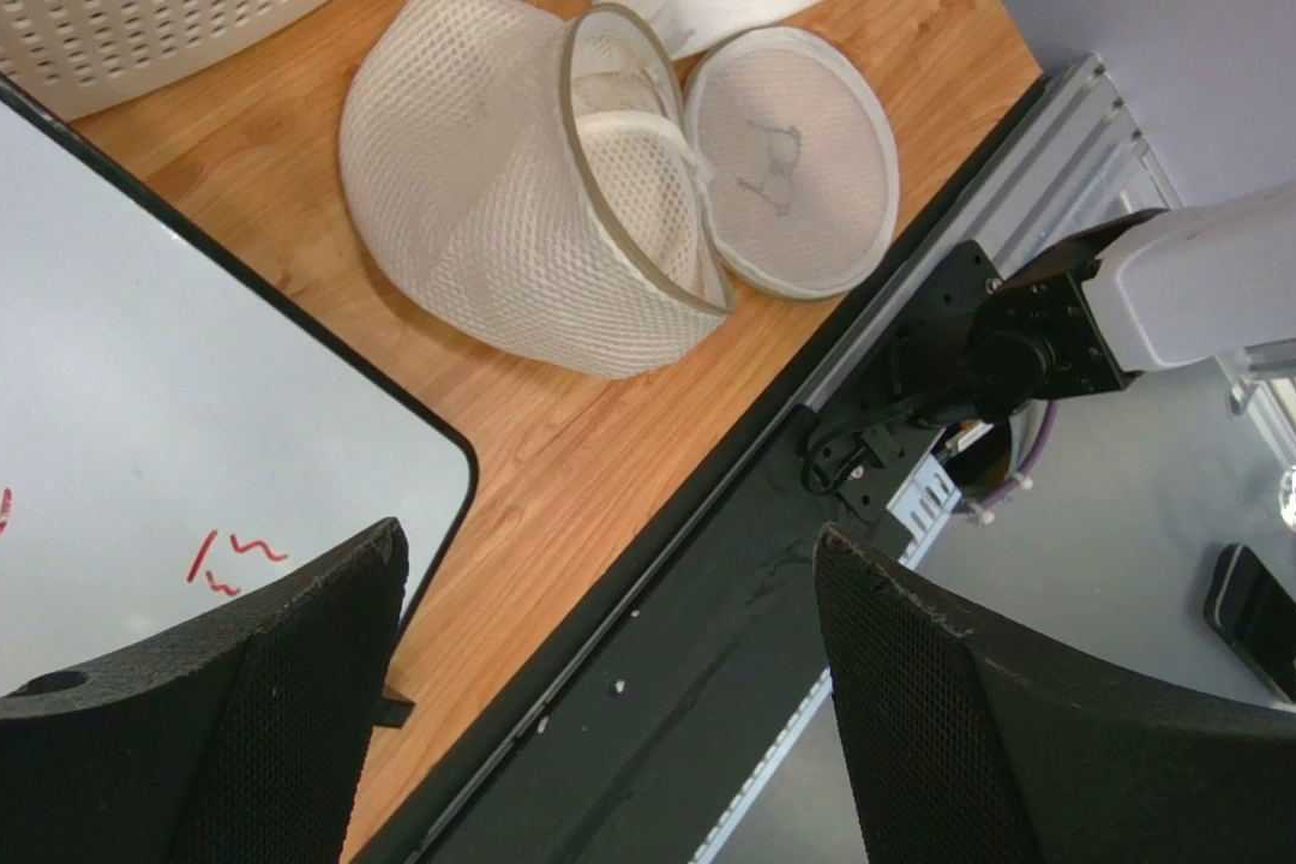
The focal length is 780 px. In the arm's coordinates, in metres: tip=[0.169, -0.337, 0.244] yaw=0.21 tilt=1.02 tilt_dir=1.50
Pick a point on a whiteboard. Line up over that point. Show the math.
Whiteboard: at (48, 361)
Spot straight below the gripper: (407, 516)
Error right in the image ≈ -0.117 m
Error up in the image ≈ 0.042 m
Image right, in the arm's axes = (cos(yaw), sin(yaw)) = (cos(0.21), sin(0.21)) = (0.978, 0.208)
Image up, in the arm's axes = (-sin(yaw), cos(yaw)) = (-0.208, 0.978)
Move = error right × image right + error up × image up = -0.117 × (0.978, 0.208) + 0.042 × (-0.208, 0.978) = (-0.123, 0.017) m
New position = tip + move = (0.169, -0.337) + (-0.123, 0.017) = (0.046, -0.320) m
Distance to move = √((-0.123)² + 0.017²) = 0.124 m
Lined up before moving (within 0.02 m)? 0.124 ≥ 0.02, so no
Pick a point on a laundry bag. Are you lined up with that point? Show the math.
Laundry bag: at (517, 198)
Spot straight below the gripper: (407, 516)
Error right in the image ≈ 0.022 m
Error up in the image ≈ 0.123 m
Image right, in the arm's axes = (cos(yaw), sin(yaw)) = (cos(0.21), sin(0.21)) = (0.978, 0.208)
Image up, in the arm's axes = (-sin(yaw), cos(yaw)) = (-0.208, 0.978)
Move = error right × image right + error up × image up = 0.022 × (0.978, 0.208) + 0.123 × (-0.208, 0.978) = (-0.004, 0.125) m
New position = tip + move = (0.169, -0.337) + (-0.004, 0.125) = (0.165, -0.212) m
Distance to move = √((-0.004)² + 0.125²) = 0.125 m
Lined up (within 0.02 m)? 0.125 ≥ 0.02, so no
